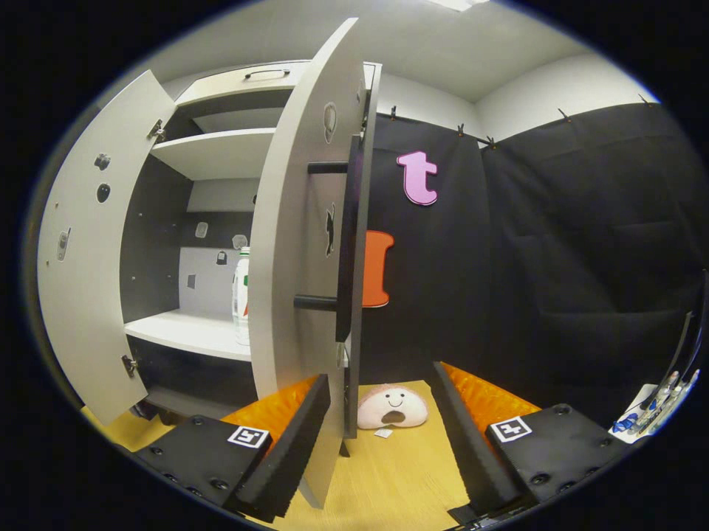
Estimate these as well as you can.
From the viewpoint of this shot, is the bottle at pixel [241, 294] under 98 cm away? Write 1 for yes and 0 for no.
1
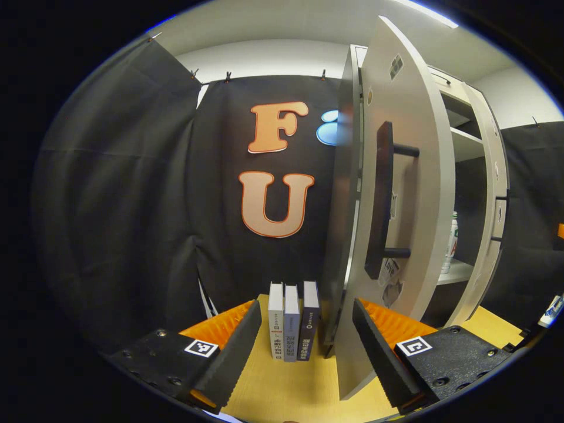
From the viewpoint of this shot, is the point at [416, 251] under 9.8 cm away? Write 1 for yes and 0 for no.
0
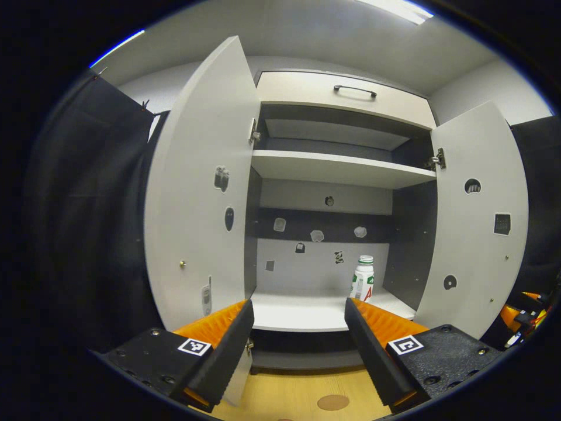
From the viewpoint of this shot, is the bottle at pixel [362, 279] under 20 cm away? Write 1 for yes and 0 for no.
0
